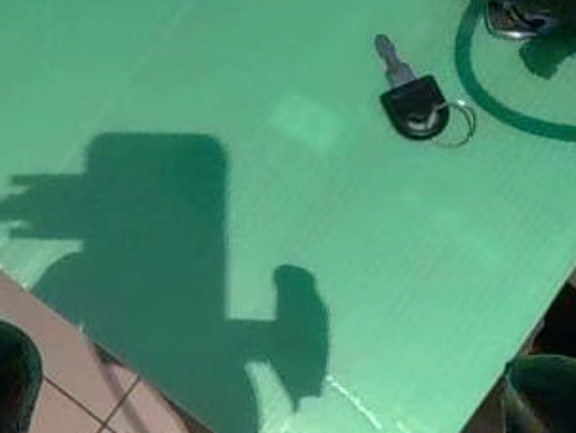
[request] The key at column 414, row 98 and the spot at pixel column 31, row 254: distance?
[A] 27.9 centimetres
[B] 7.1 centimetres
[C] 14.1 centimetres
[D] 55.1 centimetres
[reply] C
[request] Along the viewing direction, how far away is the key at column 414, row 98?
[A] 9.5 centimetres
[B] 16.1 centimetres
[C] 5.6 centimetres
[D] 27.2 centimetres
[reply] D
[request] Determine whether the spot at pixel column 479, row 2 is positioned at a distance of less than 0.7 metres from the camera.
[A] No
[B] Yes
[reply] B
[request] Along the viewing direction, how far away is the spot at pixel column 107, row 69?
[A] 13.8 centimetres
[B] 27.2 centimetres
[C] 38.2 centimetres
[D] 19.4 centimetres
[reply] B
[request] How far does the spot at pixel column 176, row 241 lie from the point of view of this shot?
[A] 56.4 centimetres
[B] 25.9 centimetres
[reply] B
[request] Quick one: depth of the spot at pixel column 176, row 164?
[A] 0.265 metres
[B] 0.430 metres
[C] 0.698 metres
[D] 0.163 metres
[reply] A
